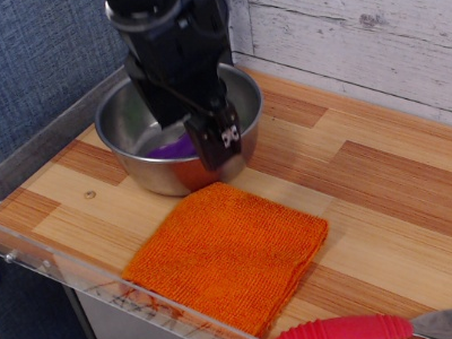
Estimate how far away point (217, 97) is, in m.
0.38
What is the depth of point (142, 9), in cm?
35.0
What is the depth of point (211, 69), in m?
0.39
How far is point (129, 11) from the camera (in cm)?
35.1
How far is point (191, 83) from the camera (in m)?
0.38
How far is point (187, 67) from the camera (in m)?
0.39
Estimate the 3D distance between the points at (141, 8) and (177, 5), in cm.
1.9
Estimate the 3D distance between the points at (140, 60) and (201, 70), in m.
0.04
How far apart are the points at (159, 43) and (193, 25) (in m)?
0.02
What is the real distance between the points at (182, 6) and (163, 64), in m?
0.04
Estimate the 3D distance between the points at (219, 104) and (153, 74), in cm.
4.9
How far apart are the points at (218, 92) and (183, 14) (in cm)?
4.5
